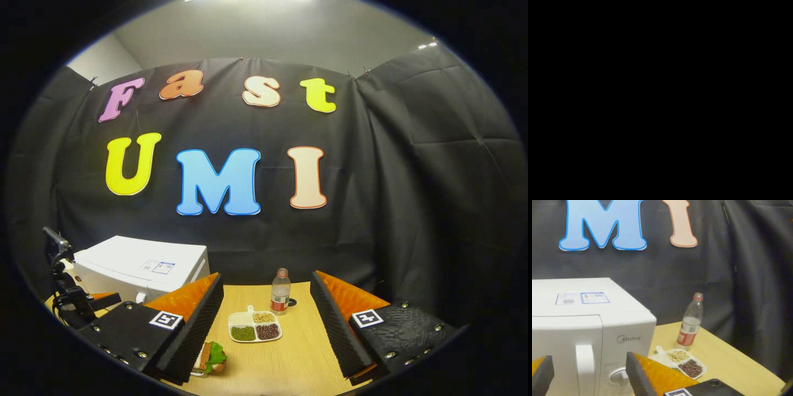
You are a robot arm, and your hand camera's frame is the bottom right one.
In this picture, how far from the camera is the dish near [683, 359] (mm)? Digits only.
487
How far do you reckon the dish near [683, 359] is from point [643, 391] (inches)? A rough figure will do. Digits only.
17
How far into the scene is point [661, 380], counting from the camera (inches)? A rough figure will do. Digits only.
4
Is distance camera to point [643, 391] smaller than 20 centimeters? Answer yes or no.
Yes.
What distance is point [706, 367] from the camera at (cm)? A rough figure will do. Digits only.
48
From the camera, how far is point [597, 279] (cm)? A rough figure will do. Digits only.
40
